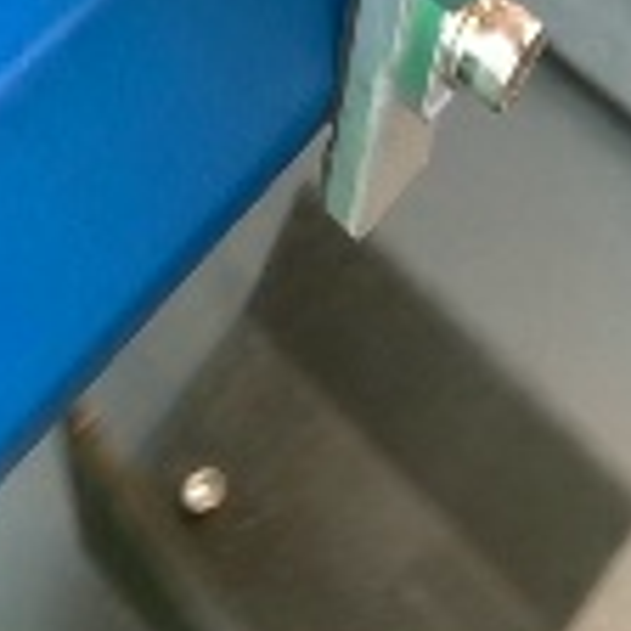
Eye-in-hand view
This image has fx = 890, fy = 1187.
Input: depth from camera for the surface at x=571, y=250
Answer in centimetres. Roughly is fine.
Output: 33
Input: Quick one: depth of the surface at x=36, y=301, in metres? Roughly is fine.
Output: 0.11
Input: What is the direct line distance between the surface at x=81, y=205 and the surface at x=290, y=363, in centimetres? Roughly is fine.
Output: 18
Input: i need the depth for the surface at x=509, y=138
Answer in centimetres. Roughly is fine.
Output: 35
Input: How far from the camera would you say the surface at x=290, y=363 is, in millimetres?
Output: 289
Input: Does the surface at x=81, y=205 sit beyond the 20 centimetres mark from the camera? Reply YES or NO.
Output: NO
